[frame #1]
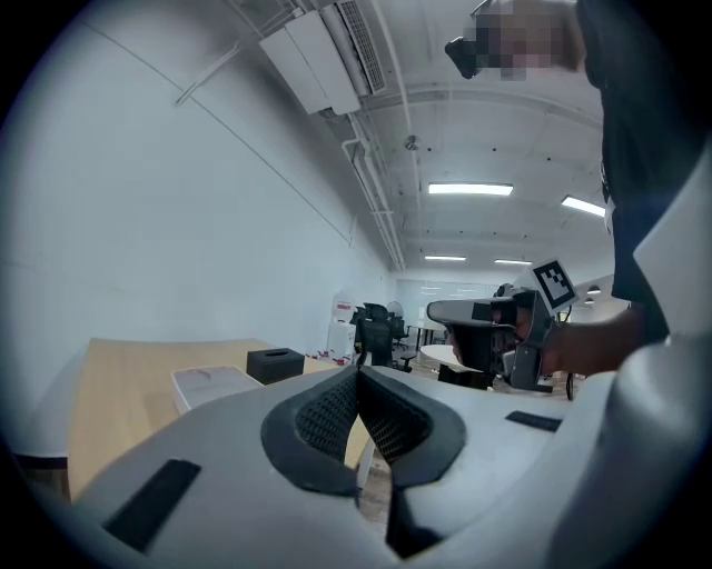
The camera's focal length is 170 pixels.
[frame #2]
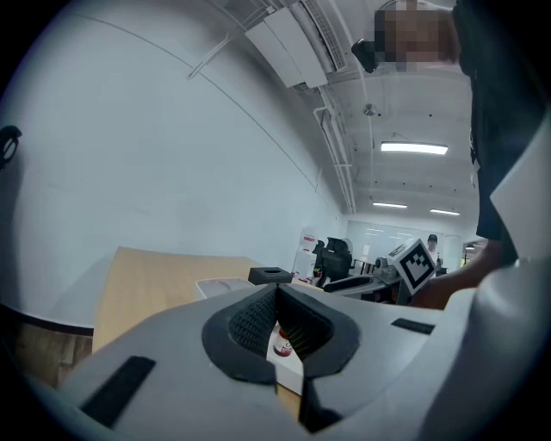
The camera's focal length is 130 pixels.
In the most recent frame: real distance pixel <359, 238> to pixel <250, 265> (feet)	16.1
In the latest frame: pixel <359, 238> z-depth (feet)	14.8
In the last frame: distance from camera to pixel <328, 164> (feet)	10.4
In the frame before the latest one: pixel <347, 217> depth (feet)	8.5
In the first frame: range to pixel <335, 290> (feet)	7.8
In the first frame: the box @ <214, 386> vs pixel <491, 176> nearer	box @ <214, 386>
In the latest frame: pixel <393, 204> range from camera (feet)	12.1
